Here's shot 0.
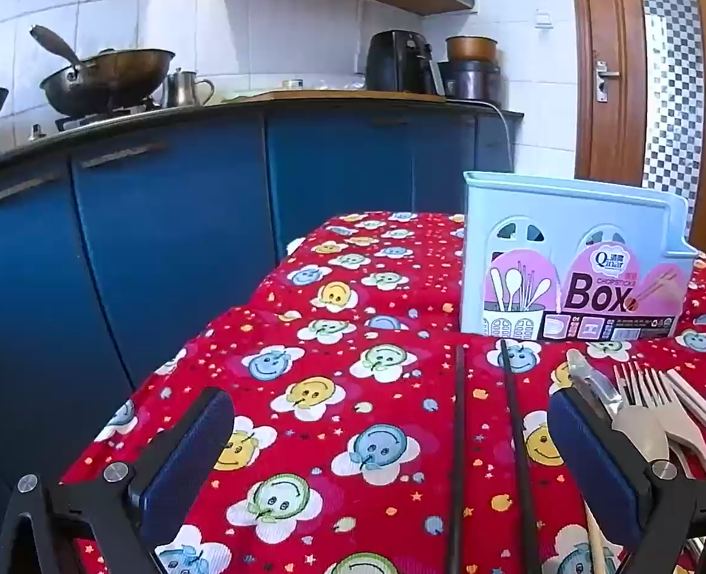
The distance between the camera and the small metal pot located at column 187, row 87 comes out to 0.876 m.
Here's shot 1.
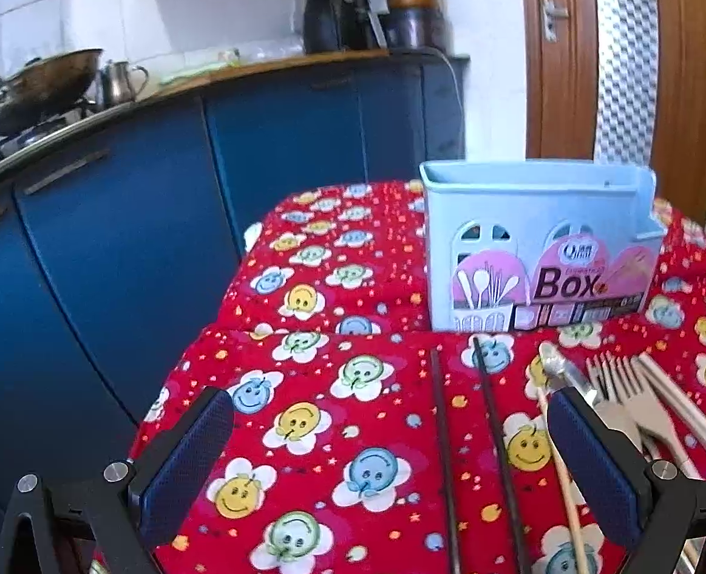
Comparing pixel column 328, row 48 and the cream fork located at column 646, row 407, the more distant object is pixel column 328, row 48.
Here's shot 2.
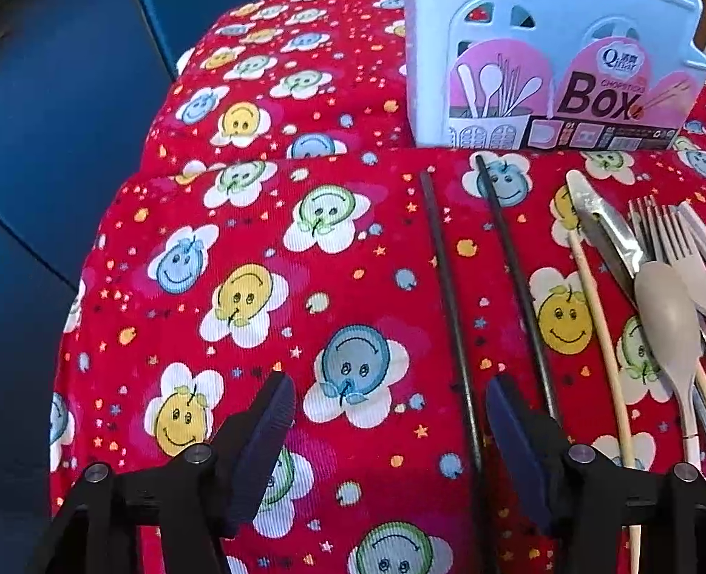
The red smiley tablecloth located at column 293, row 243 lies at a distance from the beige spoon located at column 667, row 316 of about 0.165 m.
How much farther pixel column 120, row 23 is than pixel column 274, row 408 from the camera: 0.291 m.
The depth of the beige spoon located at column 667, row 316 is 0.112 m.
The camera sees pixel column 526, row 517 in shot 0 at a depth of 0.121 m.
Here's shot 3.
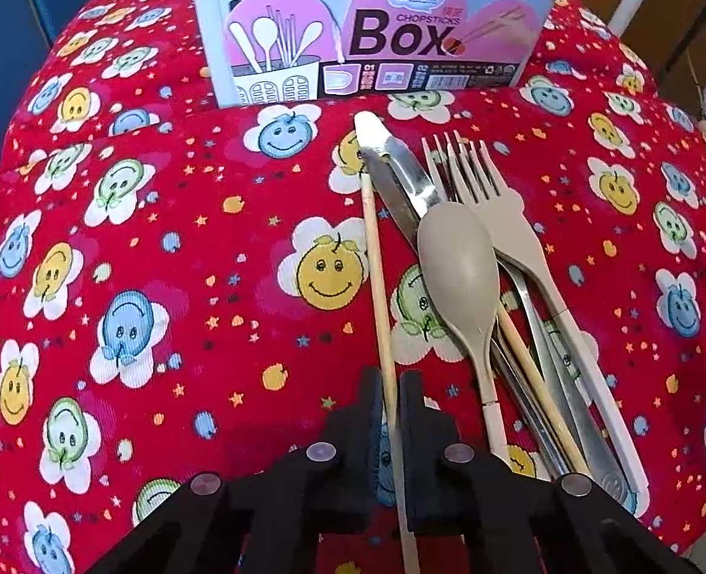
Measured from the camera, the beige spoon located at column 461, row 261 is 0.131 m away.
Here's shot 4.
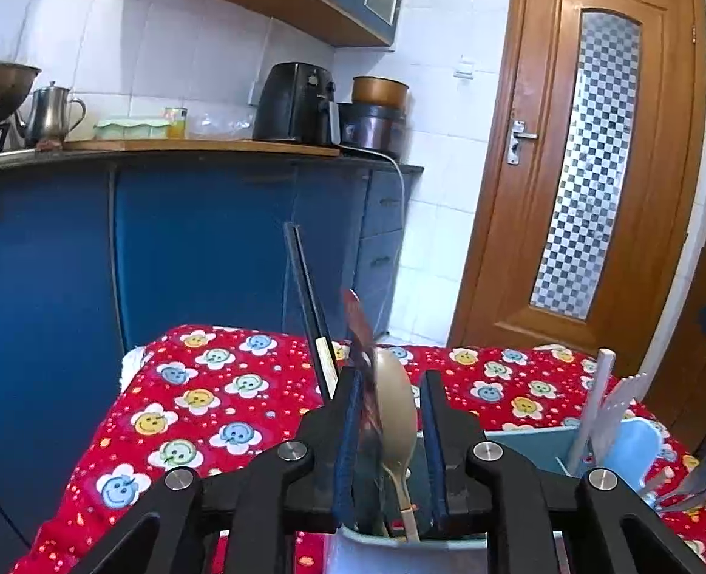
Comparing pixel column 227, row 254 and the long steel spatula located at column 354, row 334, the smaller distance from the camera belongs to the long steel spatula located at column 354, row 334.
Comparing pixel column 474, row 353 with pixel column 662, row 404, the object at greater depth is pixel column 662, row 404.
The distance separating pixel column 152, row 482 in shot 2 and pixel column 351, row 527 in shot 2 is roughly 0.072 m.
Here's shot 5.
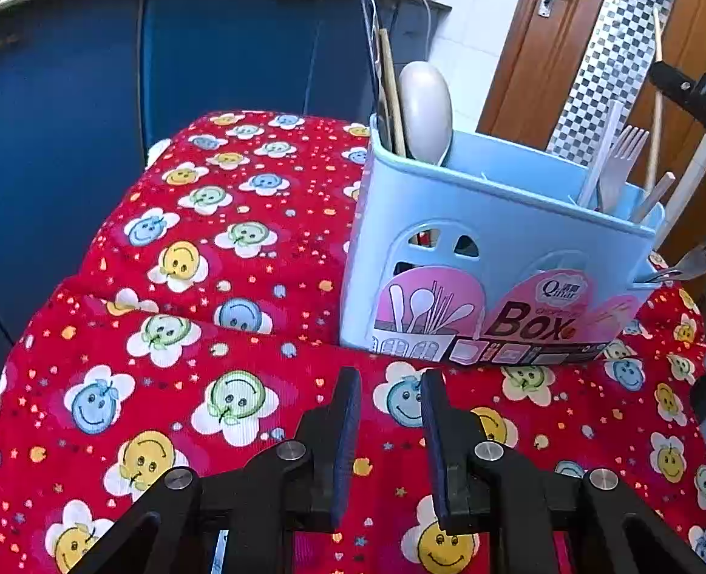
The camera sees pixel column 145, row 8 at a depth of 0.394 m.
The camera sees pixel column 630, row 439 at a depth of 0.167 m.
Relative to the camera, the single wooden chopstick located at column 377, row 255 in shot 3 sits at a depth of 0.141 m.
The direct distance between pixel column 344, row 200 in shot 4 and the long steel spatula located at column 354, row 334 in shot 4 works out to 0.996 m.
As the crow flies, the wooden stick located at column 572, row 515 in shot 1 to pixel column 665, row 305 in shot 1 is 0.241 m.
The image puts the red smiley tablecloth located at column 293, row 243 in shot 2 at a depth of 0.165 m.
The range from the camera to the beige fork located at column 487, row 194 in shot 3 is 0.151 m.
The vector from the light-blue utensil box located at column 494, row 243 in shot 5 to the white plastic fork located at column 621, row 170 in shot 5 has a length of 0.120 m.
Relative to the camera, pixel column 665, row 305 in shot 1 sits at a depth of 0.257 m.
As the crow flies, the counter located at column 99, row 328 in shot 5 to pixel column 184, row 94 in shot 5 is 0.566 m.
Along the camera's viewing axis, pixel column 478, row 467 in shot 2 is 0.112 m out.
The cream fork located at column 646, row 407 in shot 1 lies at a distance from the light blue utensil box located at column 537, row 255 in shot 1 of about 0.122 m.
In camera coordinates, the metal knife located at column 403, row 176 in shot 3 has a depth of 0.153 m.
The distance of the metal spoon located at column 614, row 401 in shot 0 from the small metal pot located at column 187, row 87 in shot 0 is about 1.131 m.
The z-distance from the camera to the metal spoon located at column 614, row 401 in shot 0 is 0.165 m.
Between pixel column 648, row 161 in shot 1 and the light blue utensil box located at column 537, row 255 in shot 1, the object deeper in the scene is pixel column 648, row 161 in shot 1.
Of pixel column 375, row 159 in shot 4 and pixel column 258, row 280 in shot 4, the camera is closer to pixel column 258, row 280 in shot 4.
